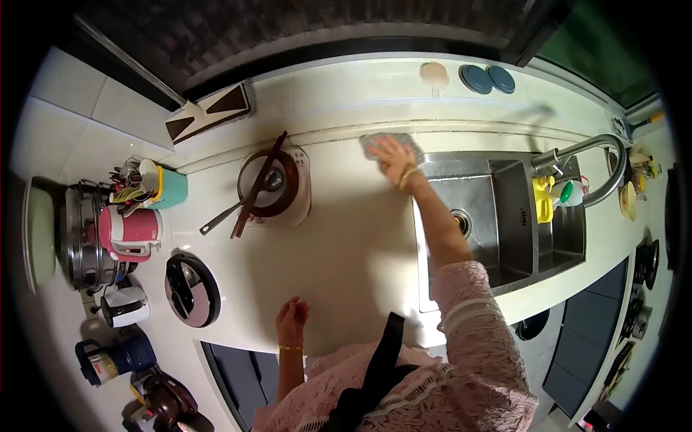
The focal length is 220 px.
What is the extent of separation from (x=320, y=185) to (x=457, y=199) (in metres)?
0.51

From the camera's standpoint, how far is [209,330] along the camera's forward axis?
589 millimetres

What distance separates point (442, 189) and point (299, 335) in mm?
652

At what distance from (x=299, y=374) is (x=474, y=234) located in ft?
2.40

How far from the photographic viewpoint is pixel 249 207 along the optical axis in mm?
443

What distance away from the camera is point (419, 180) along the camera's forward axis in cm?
43.1

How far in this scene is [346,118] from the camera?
49.6 cm

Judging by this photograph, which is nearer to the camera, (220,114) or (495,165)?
(220,114)

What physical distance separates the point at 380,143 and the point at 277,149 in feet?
0.81

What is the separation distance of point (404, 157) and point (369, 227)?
18.8 cm

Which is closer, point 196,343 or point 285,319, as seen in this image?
point 285,319

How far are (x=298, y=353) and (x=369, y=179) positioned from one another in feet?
1.43

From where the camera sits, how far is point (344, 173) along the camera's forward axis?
21.69 inches

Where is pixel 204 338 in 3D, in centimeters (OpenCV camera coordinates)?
(-49.5, 42.9, 58.7)

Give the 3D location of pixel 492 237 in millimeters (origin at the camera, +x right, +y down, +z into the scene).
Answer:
(571, 73, 714)

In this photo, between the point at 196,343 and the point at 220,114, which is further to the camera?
the point at 196,343

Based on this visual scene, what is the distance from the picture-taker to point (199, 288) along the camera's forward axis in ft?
1.76

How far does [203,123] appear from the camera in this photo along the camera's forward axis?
1.391ft

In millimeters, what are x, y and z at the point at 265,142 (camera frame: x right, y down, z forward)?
(-221, -213, 572)

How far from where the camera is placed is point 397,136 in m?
0.54

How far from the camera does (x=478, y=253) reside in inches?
27.51
